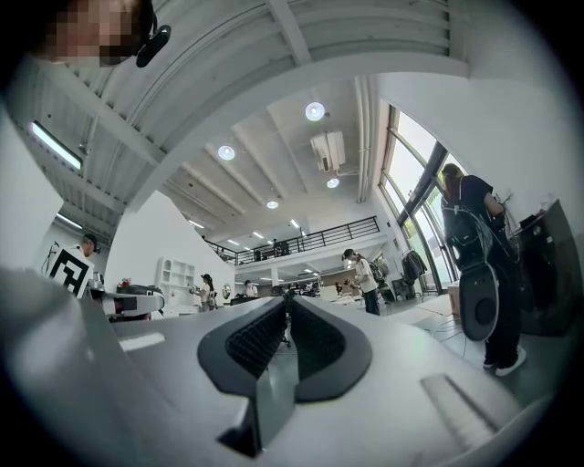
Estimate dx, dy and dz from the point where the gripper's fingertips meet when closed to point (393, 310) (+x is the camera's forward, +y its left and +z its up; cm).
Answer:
(255.5, -264.7, -202.9)

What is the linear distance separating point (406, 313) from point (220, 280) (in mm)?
5272

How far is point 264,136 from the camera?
426.6 centimetres

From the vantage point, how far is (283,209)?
283.04 inches

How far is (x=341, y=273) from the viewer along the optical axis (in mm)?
6699

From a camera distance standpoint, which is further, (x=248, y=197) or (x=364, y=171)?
(x=248, y=197)

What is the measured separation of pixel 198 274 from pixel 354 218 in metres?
6.25

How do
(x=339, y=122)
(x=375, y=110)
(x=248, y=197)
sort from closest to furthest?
(x=375, y=110), (x=339, y=122), (x=248, y=197)

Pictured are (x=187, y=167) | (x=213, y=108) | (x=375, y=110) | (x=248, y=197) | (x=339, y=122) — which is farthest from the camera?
(x=248, y=197)

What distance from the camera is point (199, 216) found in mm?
6920

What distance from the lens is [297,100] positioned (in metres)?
3.20

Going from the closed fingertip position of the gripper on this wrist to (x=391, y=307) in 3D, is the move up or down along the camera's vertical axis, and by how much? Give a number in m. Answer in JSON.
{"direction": "down", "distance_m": 2.157}

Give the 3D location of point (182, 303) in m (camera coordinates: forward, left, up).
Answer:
(2.745, 2.683, -1.924)

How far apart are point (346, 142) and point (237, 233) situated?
6.70 metres

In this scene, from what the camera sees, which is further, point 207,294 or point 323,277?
point 323,277

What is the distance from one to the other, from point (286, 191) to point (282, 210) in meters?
0.99

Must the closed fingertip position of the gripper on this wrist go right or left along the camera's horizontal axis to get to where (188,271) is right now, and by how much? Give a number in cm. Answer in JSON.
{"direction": "left", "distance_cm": 273.7}

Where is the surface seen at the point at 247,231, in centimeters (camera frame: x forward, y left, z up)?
(721.8, 218.4, -18.4)

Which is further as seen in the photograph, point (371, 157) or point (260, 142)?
point (260, 142)

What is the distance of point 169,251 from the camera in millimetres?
2835

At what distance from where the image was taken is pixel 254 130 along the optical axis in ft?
13.23

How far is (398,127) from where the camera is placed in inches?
98.53

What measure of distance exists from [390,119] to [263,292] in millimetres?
8592

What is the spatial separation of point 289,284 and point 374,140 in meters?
6.38

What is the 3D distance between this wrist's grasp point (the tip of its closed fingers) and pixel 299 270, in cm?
715.3

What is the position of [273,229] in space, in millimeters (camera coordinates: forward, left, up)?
(7504, 836, -87)

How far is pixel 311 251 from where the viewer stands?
5.87 m
